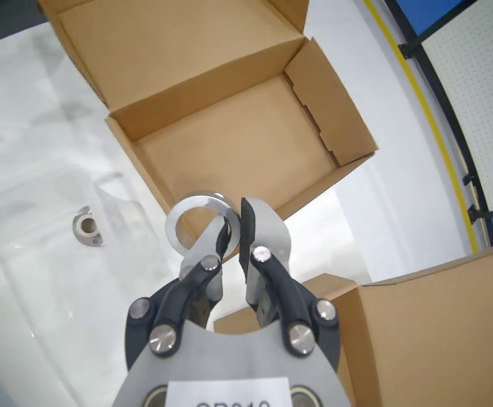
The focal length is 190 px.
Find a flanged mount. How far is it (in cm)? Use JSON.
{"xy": [88, 231], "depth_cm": 24.5}
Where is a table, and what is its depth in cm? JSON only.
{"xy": [46, 154], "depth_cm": 24.0}
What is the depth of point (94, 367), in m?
0.23
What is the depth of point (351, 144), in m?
0.31
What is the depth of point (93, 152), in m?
0.25
